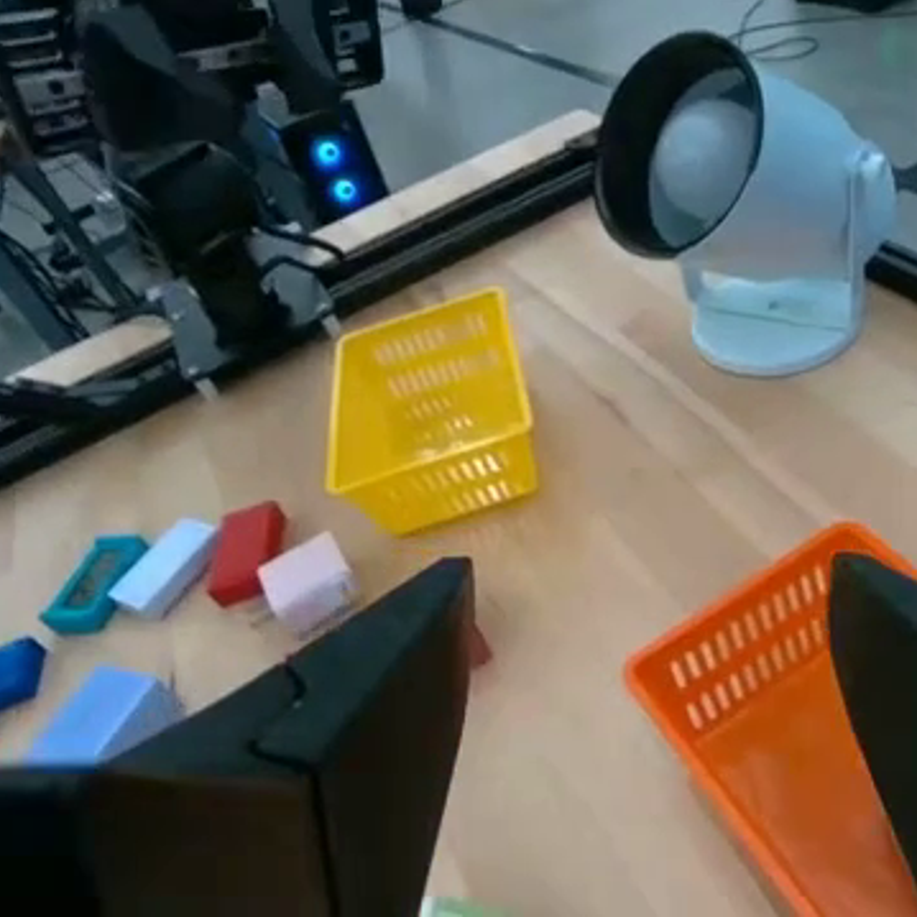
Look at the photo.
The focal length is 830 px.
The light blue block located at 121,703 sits 382 mm from the gripper's fingertips.
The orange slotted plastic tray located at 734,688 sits 335 mm from the camera.
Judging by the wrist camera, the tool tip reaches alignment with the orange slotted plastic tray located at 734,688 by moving down.
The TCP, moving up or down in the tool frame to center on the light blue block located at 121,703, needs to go 196 mm down.
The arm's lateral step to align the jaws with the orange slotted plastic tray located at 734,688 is 51 mm right.
